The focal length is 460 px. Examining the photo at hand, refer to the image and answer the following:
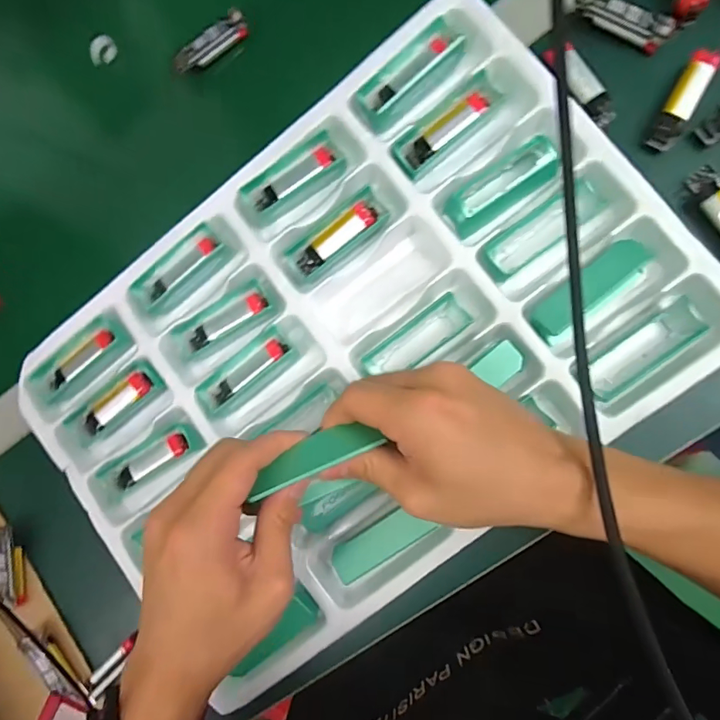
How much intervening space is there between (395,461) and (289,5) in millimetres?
1024

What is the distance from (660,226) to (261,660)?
0.403m

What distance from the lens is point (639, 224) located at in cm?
31.2

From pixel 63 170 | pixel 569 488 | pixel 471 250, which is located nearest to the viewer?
pixel 569 488

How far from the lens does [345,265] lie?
350mm

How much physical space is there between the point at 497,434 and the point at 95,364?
1.055 feet

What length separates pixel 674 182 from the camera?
1.086 ft

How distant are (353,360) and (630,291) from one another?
19.6 centimetres

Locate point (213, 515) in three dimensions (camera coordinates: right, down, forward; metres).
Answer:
(-0.064, 0.070, 0.197)

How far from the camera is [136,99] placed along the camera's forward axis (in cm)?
88.2

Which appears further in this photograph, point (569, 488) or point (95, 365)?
point (95, 365)

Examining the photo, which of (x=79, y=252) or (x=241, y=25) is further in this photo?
(x=79, y=252)

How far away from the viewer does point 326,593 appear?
0.318 meters

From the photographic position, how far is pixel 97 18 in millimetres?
782

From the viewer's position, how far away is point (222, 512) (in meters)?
0.201

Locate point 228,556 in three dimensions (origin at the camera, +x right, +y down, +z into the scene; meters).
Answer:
(-0.059, 0.089, 0.199)

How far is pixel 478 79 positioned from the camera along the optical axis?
0.337m

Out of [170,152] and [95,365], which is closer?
[95,365]

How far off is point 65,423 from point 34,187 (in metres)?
0.674

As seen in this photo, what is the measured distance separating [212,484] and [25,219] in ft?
2.844

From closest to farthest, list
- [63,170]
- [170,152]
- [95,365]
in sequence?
1. [95,365]
2. [63,170]
3. [170,152]

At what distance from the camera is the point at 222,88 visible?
3.150ft

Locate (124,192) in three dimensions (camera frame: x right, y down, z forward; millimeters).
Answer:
(-462, -321, 939)
